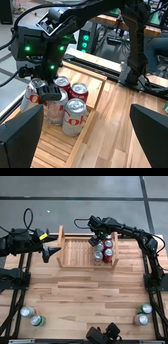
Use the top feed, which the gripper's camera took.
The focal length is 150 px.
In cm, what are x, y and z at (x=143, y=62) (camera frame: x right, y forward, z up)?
(25.3, 66.3, 9.1)

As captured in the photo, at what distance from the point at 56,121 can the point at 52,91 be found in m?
0.16

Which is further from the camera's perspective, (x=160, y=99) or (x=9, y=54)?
(x=9, y=54)

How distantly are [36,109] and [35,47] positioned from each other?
10.43 inches

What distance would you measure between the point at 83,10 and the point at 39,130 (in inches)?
12.39

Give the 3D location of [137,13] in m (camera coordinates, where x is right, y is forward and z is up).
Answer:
(0.154, 0.444, 0.204)

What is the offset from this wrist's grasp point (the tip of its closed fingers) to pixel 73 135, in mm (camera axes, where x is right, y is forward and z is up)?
(-37, 385, -151)

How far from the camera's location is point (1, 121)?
472mm

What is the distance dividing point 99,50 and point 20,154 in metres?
2.61

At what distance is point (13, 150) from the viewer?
2.47 inches

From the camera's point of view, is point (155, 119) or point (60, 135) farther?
point (60, 135)

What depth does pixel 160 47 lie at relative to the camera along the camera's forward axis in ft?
5.96

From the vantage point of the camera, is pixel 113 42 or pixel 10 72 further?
pixel 113 42

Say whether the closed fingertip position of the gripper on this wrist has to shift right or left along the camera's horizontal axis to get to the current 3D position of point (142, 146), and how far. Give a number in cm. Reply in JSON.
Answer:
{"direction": "right", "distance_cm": 3.2}

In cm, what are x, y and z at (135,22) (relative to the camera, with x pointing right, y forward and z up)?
(15.8, 47.3, 18.8)

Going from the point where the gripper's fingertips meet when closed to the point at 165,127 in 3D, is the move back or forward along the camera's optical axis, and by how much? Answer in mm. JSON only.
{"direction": "back", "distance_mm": 37}

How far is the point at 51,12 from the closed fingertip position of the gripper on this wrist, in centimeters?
29.5

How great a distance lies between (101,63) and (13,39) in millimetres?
598

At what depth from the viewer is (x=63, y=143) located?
470 mm

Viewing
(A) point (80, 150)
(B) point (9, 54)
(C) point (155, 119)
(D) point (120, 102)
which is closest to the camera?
(C) point (155, 119)

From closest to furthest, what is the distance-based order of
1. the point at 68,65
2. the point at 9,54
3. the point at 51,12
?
the point at 51,12 < the point at 68,65 < the point at 9,54

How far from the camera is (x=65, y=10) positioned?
0.32m

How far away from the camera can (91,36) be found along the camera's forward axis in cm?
195.7

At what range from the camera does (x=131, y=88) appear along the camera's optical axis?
0.74m

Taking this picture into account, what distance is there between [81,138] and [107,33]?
2476 mm

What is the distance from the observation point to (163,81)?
0.81 m

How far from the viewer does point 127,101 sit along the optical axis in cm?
67.4
